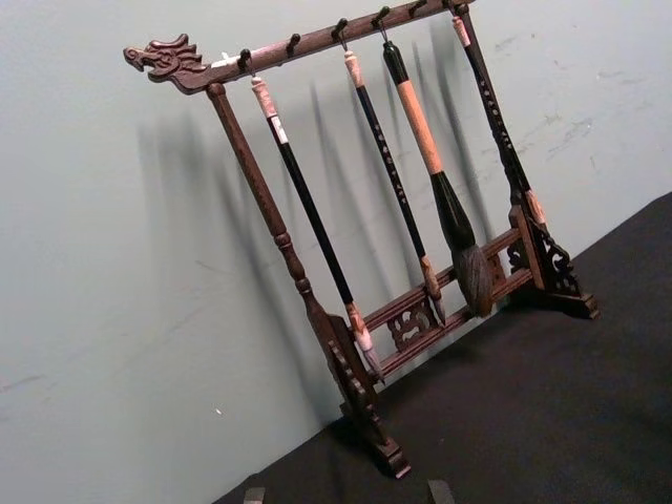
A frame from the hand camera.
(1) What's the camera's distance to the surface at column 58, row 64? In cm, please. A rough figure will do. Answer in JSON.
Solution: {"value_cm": 30}
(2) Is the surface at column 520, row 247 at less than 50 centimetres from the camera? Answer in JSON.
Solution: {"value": true}
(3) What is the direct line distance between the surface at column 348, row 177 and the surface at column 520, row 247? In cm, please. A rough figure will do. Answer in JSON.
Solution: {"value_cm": 17}
